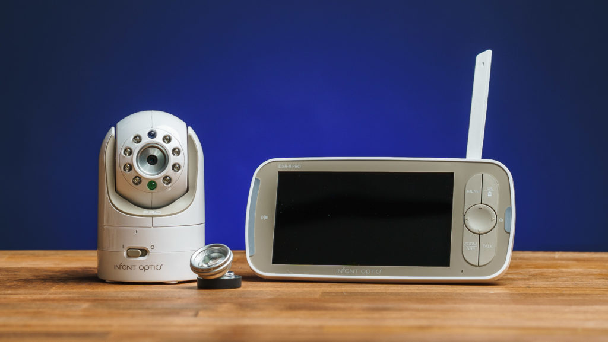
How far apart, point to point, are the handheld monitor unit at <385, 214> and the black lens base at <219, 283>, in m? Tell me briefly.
Looks like 0.111 metres.
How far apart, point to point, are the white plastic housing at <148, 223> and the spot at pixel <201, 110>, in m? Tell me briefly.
Looks like 0.219 metres.
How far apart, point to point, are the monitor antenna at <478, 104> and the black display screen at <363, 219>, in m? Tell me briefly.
Looks like 0.111 metres.
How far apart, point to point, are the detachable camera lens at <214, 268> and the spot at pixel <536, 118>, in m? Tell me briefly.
Looks like 0.344 metres.
